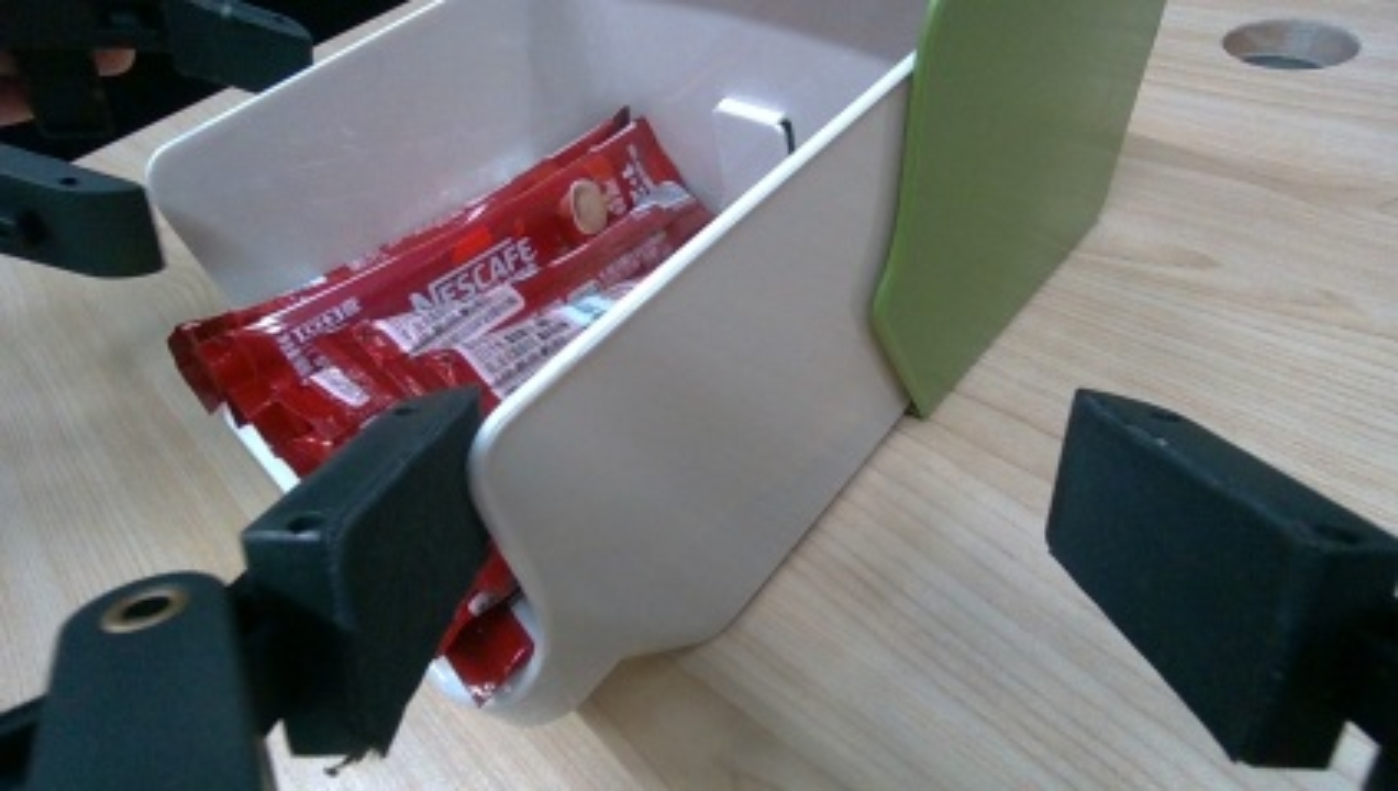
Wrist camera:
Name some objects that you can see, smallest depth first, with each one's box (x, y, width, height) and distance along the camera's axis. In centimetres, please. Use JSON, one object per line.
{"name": "white plastic bin", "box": [148, 0, 779, 722], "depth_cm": 12.6}
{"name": "green plastic panel", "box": [874, 0, 290, 415], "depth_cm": 16.2}

